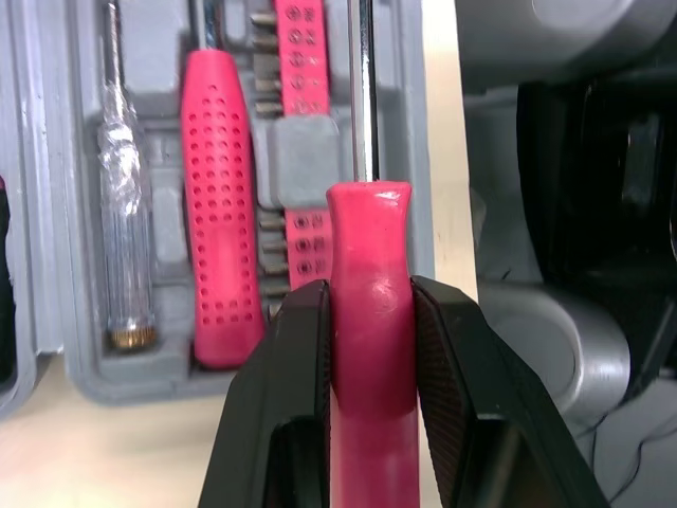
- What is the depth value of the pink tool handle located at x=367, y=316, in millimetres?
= 85
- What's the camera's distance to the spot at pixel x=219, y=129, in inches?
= 5.8
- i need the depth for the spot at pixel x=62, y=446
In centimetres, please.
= 16.4
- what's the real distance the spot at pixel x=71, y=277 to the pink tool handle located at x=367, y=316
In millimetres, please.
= 112
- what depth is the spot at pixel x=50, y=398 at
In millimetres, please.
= 161
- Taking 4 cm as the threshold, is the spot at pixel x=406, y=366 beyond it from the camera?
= Yep.
